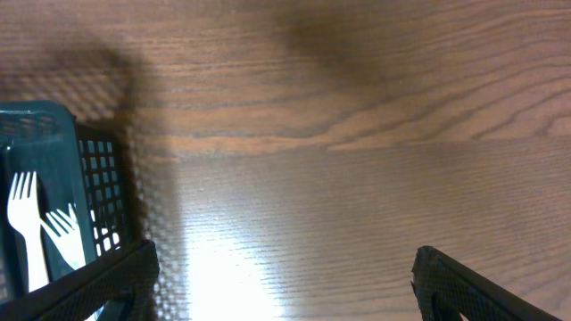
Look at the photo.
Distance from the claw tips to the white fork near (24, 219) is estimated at 11 in.
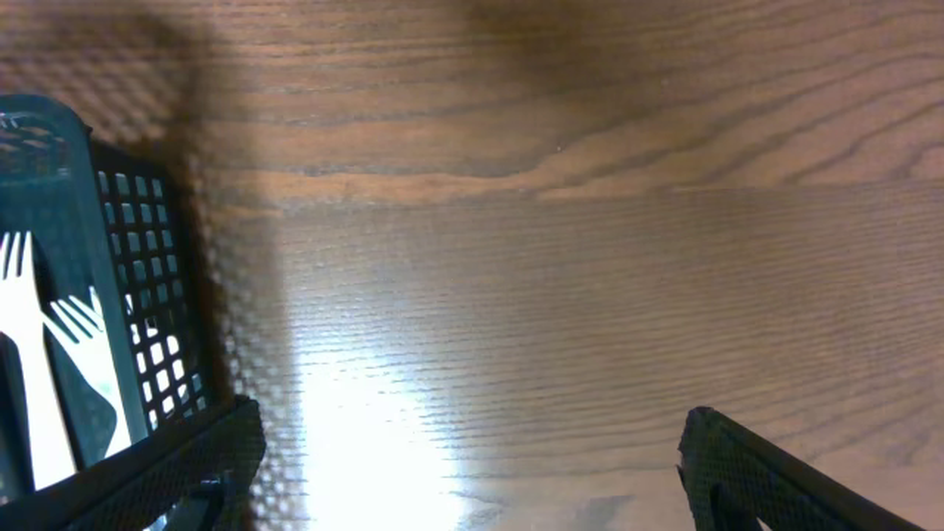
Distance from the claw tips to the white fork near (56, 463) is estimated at 11 in.
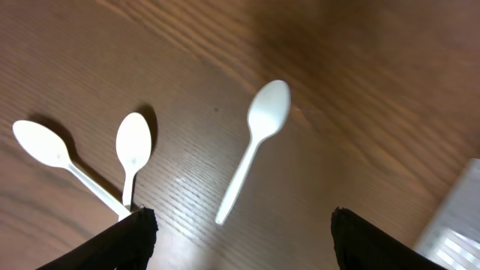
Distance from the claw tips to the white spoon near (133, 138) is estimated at 8 in.
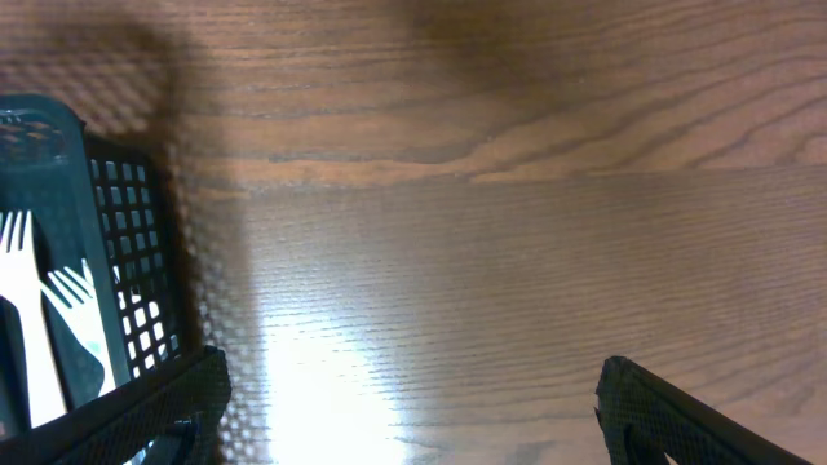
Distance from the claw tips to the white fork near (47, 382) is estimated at 11 in.
